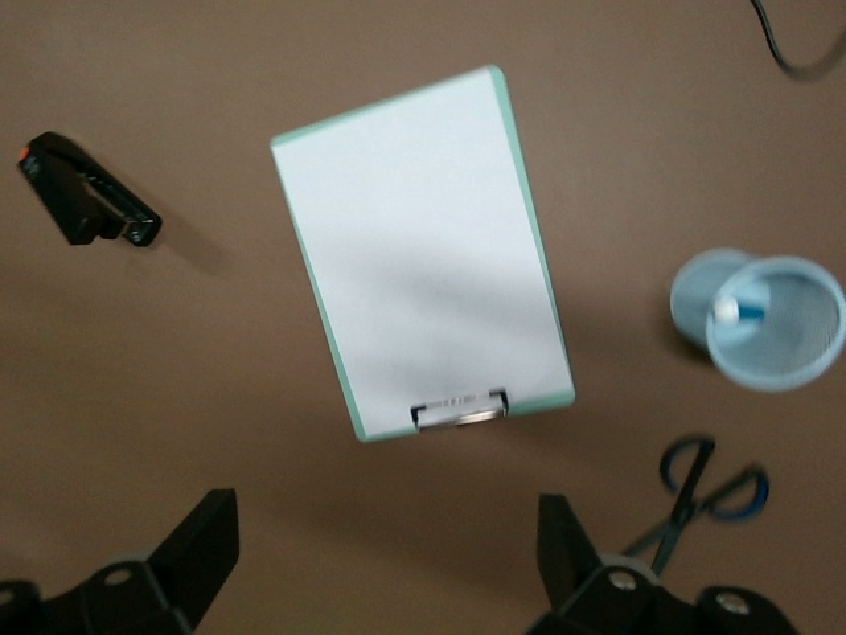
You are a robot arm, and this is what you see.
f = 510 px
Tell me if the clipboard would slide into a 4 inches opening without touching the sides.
No
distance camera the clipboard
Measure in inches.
Roughly 18.5 inches
